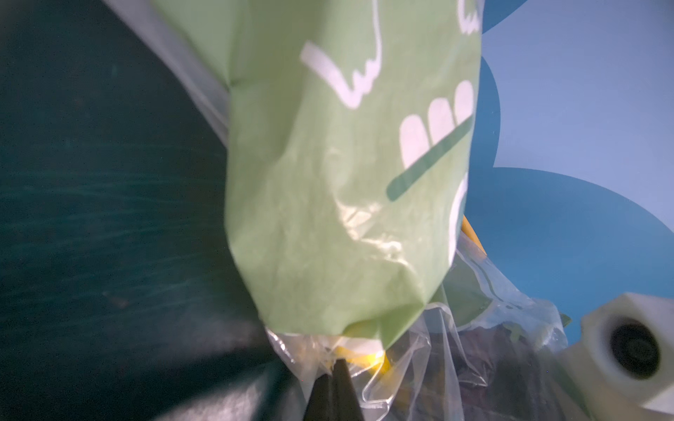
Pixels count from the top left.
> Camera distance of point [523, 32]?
35.8cm.
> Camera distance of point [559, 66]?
35.5cm.
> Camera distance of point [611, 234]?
40.3cm.
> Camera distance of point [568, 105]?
36.6cm.
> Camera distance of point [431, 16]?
7.2cm.
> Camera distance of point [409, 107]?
7.2cm.
